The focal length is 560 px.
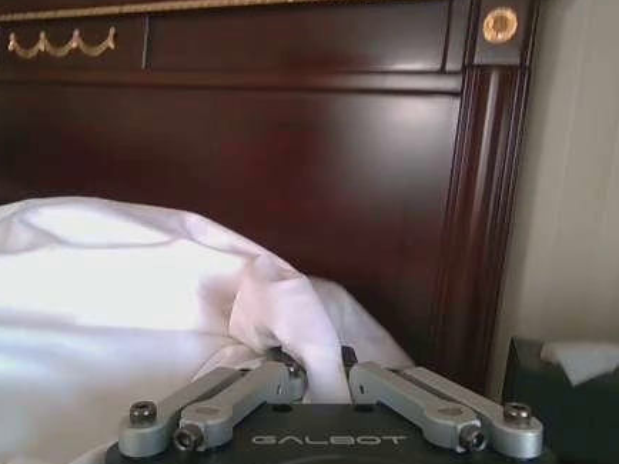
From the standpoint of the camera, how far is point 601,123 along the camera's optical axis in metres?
0.767

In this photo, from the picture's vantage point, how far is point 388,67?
2.747ft

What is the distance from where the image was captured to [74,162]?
1.180 m

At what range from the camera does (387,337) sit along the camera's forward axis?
2.635ft

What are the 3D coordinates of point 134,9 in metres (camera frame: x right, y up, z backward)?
(-0.334, 0.427, -1.046)

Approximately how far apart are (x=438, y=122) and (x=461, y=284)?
0.768 feet

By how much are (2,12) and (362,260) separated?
3.352 ft

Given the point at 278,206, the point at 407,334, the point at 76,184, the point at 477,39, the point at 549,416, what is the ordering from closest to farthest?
the point at 549,416 < the point at 477,39 < the point at 407,334 < the point at 278,206 < the point at 76,184

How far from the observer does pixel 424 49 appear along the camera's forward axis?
810mm

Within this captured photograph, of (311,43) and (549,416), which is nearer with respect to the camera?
(549,416)

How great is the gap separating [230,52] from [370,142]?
314 mm

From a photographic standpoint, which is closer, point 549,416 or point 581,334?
point 549,416

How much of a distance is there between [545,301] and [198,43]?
724 millimetres

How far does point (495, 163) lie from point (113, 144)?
29.53 inches

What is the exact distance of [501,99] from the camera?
2.467 ft

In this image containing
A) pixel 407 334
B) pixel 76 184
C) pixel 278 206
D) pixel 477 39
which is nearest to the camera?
pixel 477 39

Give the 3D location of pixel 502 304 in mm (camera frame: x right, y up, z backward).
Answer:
(284, -107, -834)

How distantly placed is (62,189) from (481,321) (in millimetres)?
877

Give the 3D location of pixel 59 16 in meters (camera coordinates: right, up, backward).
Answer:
(-0.530, 0.457, -1.148)

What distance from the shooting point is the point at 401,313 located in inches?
33.63

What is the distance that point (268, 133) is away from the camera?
37.35 inches

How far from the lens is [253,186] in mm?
970

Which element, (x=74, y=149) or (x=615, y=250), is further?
(x=74, y=149)
